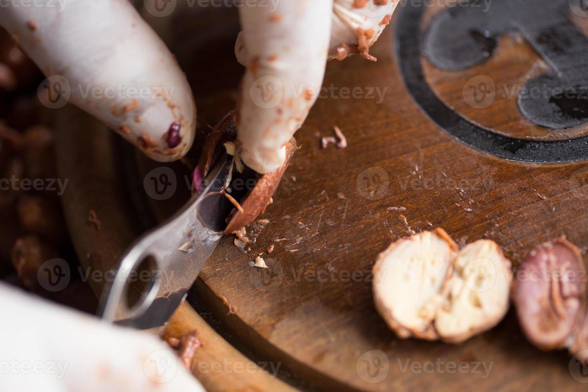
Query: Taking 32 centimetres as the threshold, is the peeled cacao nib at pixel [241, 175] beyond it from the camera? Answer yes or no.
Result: No
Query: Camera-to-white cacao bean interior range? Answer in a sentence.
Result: From where the picture was taken, the white cacao bean interior is about 12.8 centimetres away.
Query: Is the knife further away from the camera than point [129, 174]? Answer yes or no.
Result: No
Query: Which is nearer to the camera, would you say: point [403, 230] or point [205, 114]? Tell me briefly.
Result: Depth-wise, of point [403, 230] and point [205, 114], the nearer is point [403, 230].
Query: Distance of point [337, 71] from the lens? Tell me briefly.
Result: The distance from the camera to point [337, 71] is 17.4 centimetres.
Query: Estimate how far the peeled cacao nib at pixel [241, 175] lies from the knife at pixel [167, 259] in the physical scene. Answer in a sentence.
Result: From the knife at pixel [167, 259] to the peeled cacao nib at pixel [241, 175] it is 2.5 centimetres.
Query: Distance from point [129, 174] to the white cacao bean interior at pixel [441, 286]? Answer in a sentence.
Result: A straight line from the white cacao bean interior at pixel [441, 286] to point [129, 174] would be 8.3 centimetres long.
